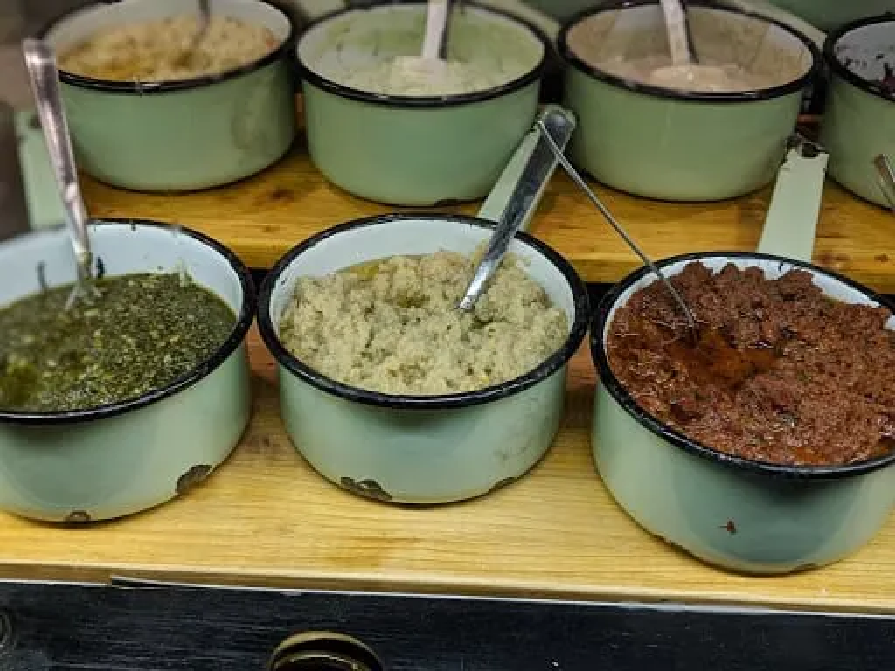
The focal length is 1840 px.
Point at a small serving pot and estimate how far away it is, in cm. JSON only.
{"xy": [427, 423], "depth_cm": 90.8}
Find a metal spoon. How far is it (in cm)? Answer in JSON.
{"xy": [60, 158], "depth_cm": 84.4}
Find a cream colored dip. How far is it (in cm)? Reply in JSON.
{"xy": [168, 49], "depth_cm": 115.8}
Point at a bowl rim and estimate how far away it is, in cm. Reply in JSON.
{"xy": [422, 401], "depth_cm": 89.6}
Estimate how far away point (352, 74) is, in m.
1.157
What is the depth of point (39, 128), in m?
0.830
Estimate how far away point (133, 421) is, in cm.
90.2
